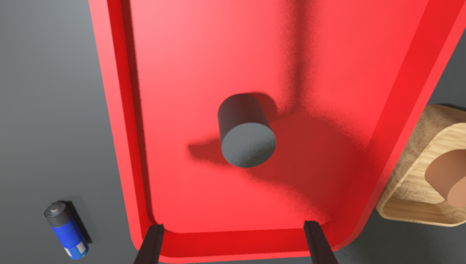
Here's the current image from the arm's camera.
Side offset from my fingertips to the cylinder seen at column 449, row 176? Use a full sentence. Answer: The TCP must translate sideways to align with the cylinder seen at column 449, row 176, by 16.0 cm right.
Does the ray from the fingers go within 2 cm of the tray seen at column 310, row 95? Answer yes or no. Answer: no
how far forward along the gripper's pointing direction is the cylinder seen at column 244, row 131 relative to the finger tips
Use a full sentence. Answer: Ignoring sideways offset, the cylinder seen at column 244, row 131 is ahead of the fingertips along the tool axis by 3.4 cm.
Tell me how much farther the gripper must advance to line up with the point at column 440, row 145. Use a full sentence. Answer: Along the tool axis, the point at column 440, row 145 sits beyond the tool tip by 8.2 cm.
Is the gripper lined up with the cylinder seen at column 244, row 131 to within 5 cm? Answer yes or no. Answer: yes
